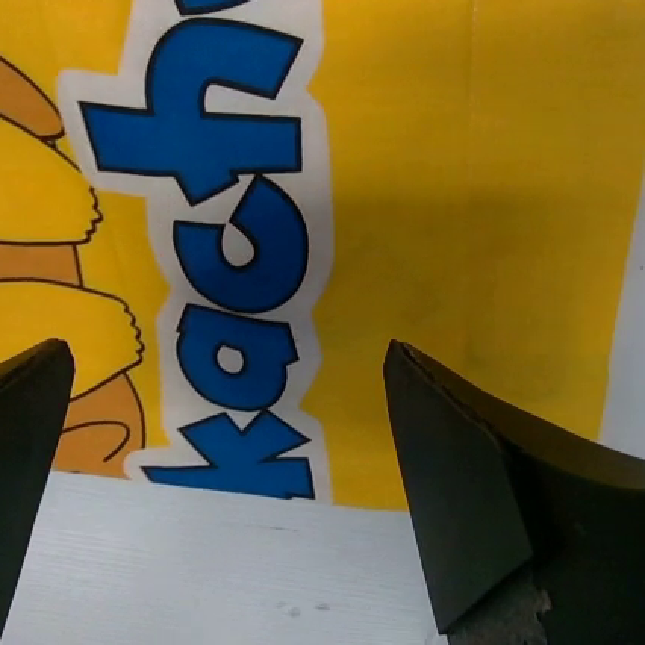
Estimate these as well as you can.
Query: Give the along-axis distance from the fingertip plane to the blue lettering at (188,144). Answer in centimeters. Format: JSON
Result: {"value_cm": 7.3}
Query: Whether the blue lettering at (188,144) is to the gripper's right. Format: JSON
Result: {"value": false}
